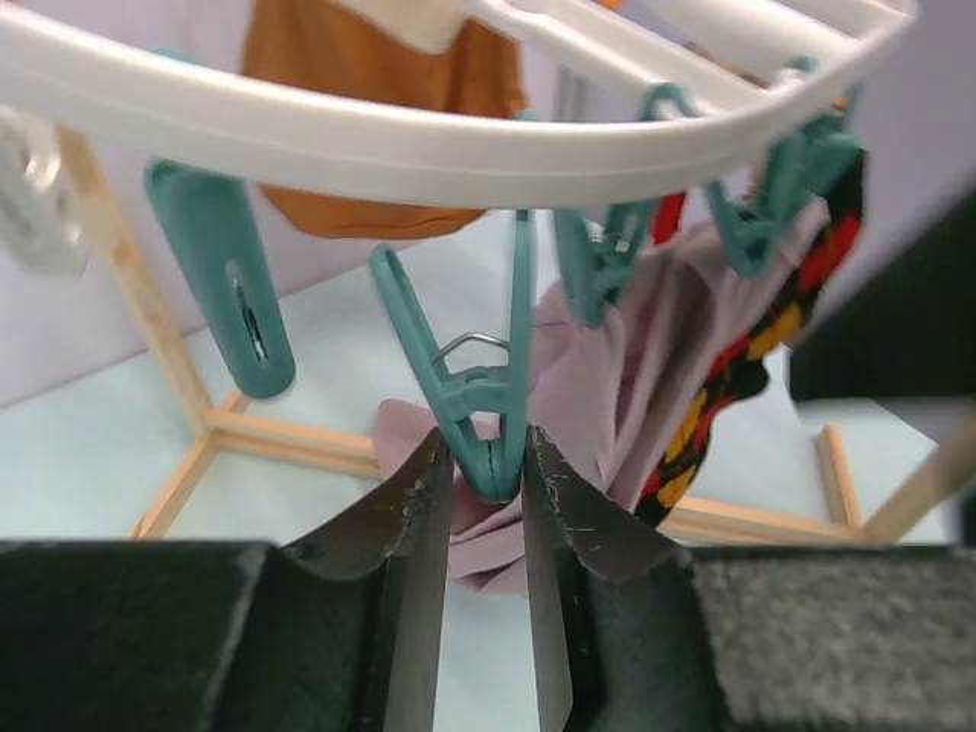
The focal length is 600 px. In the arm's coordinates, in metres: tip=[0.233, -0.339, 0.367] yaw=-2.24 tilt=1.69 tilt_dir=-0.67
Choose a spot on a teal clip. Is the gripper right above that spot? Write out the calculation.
Teal clip: at (432, 359)
Going straight down, the gripper lands: below the image
Gap right in the image ≈ -0.010 m
Gap up in the image ≈ -0.008 m (measured parallel to the ground, though from here the point appears above the landing spot)
Image right, in the arm's axes = (cos(yaw), sin(yaw)) = (cos(-2.24), sin(-2.24)) = (-0.620, -0.784)
Image up, in the arm's axes = (-sin(yaw), cos(yaw)) = (0.784, -0.620)
Move = gap right × image right + gap up × image up = -0.010 × (-0.620, -0.784) + (-0.008) × (0.784, -0.620) = (0.000, 0.013) m
Goal = tip + move = (0.233, -0.339) + (0.000, 0.013) = (0.233, -0.326) m
Length of the move = √(0.000² + 0.013²) = 0.013 m
Lined up (within 0.02 m)? 0.013 < 0.02, so yes
